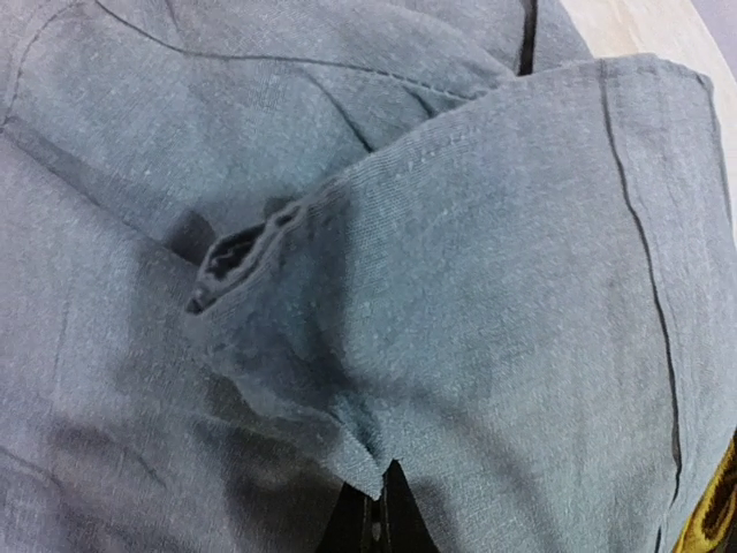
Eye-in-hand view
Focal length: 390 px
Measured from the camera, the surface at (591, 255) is 12.6 cm away.
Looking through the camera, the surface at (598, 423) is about 12.1 cm away.
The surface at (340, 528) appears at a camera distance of 6.9 cm.
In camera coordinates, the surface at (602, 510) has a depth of 12.1 cm.
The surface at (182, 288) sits 9.3 cm from the camera.
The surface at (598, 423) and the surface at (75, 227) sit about 18.2 cm from each other.
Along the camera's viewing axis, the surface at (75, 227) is 8.7 cm out.
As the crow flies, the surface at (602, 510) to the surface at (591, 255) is 10.5 cm.
